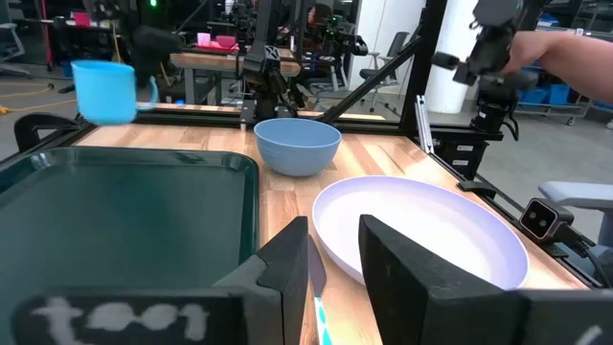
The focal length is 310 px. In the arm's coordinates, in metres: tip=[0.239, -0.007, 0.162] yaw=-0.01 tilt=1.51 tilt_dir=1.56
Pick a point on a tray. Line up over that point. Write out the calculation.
Tray: at (130, 218)
Spot straight below the gripper: below the picture
Offset right in the picture ≈ -0.220 m
Offset up in the picture ≈ 0.236 m
Picture right, in the arm's axes = (cos(yaw), sin(yaw)) = (cos(-0.01), sin(-0.01)) = (1.000, -0.010)
Picture up, in the arm's axes = (-sin(yaw), cos(yaw)) = (0.010, 1.000)
Move = offset right × picture right + offset up × picture up = -0.220 × (1.000, -0.010) + 0.236 × (0.010, 1.000) = (-0.218, 0.238) m
Target = tip + move = (0.239, -0.007) + (-0.218, 0.238) = (0.021, 0.231) m
Length of the move = √((-0.218)² + 0.238²) = 0.323 m
Lined up already (within 0.02 m)? 0.323 ≥ 0.02, so no
